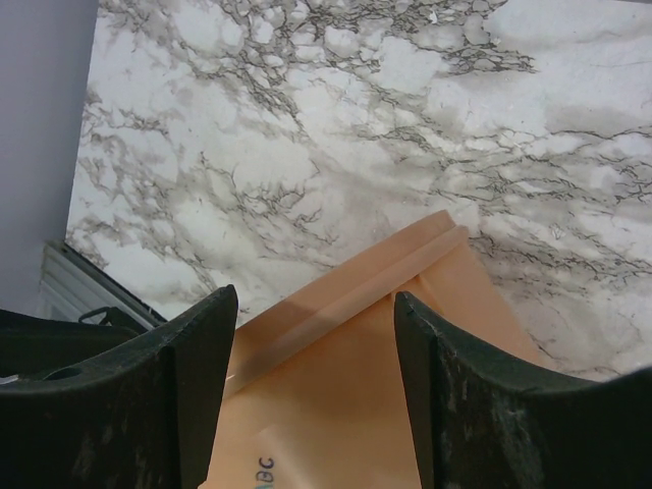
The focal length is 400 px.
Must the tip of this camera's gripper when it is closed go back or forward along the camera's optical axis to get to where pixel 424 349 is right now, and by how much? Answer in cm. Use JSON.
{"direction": "back", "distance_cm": 5.2}

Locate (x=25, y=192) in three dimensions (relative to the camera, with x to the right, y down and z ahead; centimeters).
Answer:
(-45.1, -8.2, 58.7)

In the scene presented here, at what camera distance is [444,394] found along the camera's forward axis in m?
0.082

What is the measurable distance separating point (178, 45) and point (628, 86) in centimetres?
44.0

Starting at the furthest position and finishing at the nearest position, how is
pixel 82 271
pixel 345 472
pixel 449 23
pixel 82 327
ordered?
pixel 82 271, pixel 449 23, pixel 82 327, pixel 345 472

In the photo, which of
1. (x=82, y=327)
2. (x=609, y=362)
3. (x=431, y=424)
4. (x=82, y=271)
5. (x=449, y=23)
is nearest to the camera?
(x=431, y=424)

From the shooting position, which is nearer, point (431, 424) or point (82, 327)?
point (431, 424)

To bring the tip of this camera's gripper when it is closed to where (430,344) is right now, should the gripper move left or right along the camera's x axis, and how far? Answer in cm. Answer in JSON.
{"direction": "right", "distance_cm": 2.9}

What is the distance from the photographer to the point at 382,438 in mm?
145

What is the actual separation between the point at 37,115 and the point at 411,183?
0.546 metres

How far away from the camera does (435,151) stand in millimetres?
326

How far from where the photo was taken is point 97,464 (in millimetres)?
65

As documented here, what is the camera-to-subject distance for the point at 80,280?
2.004 feet

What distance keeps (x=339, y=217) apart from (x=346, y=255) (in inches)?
1.42

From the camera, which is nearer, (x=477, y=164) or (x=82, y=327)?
(x=82, y=327)

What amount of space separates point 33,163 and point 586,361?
2.350ft

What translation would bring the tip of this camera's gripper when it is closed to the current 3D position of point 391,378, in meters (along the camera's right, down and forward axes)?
(0.029, 0.030, 0.001)

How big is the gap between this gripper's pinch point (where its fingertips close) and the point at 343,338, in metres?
0.019

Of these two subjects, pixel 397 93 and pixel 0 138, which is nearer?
pixel 397 93

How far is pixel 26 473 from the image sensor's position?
5.3 centimetres

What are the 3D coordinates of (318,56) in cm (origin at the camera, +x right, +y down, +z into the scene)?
(-1.0, -17.8, 37.1)

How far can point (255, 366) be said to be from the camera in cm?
14.0

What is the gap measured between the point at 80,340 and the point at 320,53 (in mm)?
309

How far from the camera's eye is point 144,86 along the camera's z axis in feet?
1.623

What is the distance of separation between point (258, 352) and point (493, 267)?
23.1cm

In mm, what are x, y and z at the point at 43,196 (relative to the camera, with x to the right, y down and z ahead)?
(-441, -79, 609)

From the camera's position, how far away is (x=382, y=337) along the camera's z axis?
0.153m
